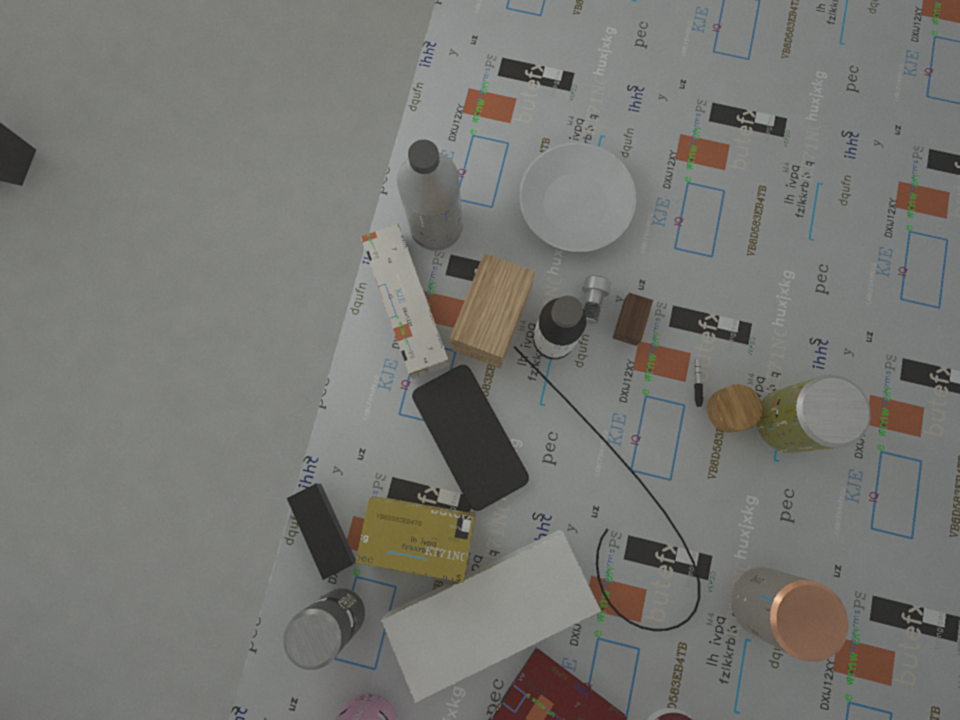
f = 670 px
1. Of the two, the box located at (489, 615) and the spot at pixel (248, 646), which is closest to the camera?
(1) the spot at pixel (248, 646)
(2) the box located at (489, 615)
(2)
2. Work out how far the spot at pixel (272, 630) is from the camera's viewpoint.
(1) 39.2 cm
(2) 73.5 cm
(2)
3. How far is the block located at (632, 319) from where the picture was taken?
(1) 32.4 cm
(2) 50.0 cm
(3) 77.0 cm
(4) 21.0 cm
(3)
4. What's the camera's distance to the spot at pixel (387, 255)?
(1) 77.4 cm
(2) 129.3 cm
(1)
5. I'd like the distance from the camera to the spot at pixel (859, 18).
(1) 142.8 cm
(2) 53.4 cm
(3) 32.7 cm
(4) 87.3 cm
(4)
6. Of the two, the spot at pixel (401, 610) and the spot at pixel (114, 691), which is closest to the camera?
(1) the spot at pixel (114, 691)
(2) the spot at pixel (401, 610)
(2)
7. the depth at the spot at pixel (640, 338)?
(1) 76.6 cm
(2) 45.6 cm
(1)
